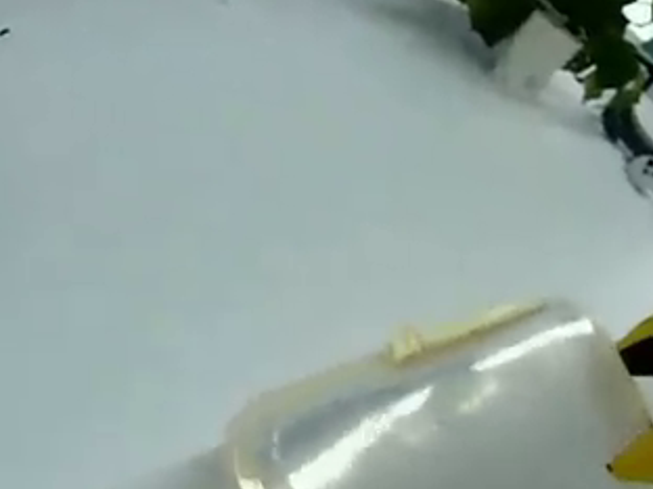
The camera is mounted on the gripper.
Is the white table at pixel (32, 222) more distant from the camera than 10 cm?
Yes
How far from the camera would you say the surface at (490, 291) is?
27.8 cm
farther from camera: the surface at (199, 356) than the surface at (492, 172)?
No
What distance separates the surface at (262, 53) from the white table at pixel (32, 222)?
24.1 cm
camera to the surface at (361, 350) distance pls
21.7 cm
